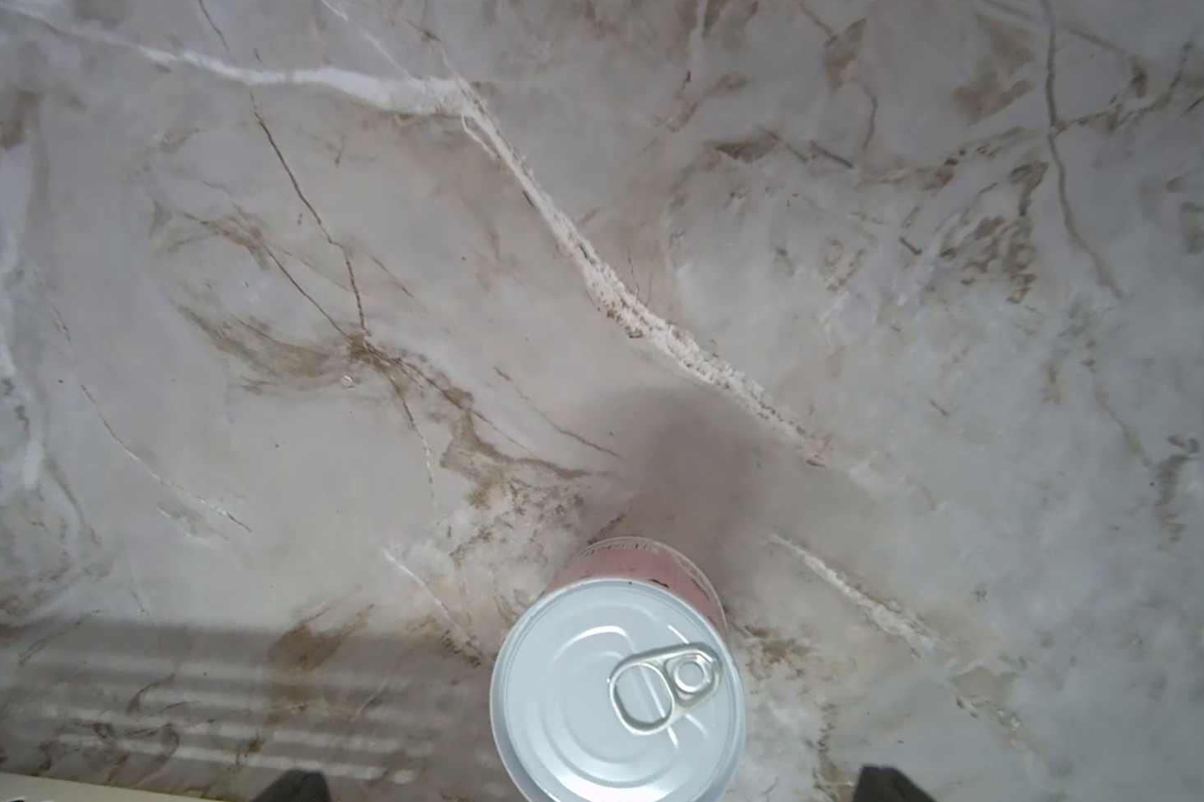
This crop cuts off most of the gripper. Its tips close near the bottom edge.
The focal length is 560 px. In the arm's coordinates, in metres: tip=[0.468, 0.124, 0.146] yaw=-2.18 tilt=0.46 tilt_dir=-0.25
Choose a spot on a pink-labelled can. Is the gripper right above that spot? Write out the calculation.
Pink-labelled can: pixel (615, 681)
Spot straight below the gripper: (638, 662)
Error right in the image ≈ -0.007 m
Error up in the image ≈ -0.006 m
Image right, in the arm's axes = (cos(yaw), sin(yaw)) = (cos(-2.18), sin(-2.18)) = (-0.572, -0.820)
Image up, in the arm's axes = (-sin(yaw), cos(yaw)) = (0.820, -0.572)
Move = error right · image right + error up · image up = -0.007 · (-0.572, -0.820) + (-0.006) · (0.820, -0.572) = (-0.001, 0.009) m
New position = tip + move = (0.468, 0.124) + (-0.001, 0.009) = (0.467, 0.133) m
Length of the move = √((-0.001)² + 0.009²) = 0.009 m
Lined up (within 0.02 m)? 0.009 < 0.02, so yes
